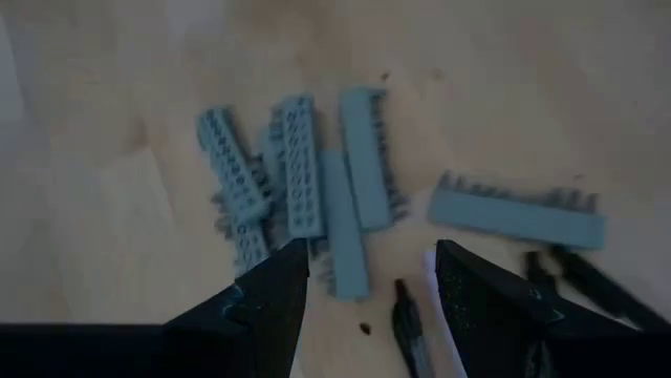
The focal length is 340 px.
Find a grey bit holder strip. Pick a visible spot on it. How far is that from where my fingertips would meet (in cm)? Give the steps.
Where the fingertips would meet: pixel (370, 248), depth: about 10.9 cm
Grey bit holder strip: pixel (558, 219), depth: about 17.6 cm
Forward = object depth - fingertip depth = 17.6 - 10.9 = 6.7 cm
Right of the fingertips: about 10.4 cm
Down from the fingertips: about -0.3 cm
Total distance = sqrt(forward^2 + right^2 + down^2) = sqrt(6.7^2 + 10.4^2 + (-0.3)^2) = 12.4 cm
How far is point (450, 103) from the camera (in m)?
0.207
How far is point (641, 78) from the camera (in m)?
0.192
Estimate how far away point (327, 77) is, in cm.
22.3
